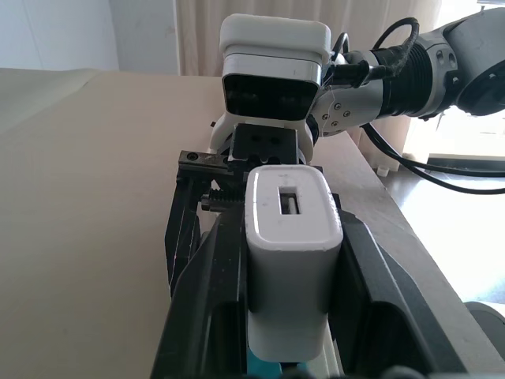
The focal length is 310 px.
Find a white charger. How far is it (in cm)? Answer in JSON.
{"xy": [290, 252], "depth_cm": 6.7}
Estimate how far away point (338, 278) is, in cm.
7.4
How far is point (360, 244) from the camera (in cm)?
7.3
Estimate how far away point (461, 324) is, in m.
0.170
